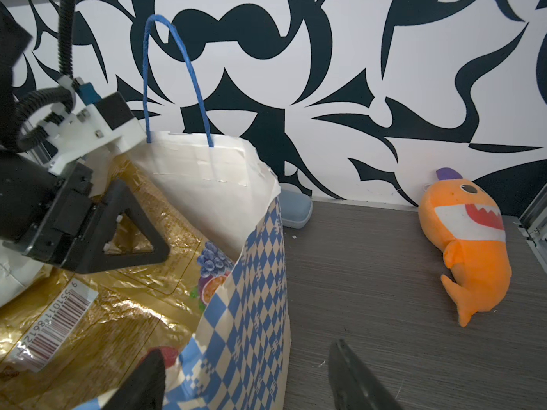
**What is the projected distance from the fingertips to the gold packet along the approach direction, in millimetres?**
100

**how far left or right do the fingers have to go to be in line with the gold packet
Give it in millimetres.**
180 left

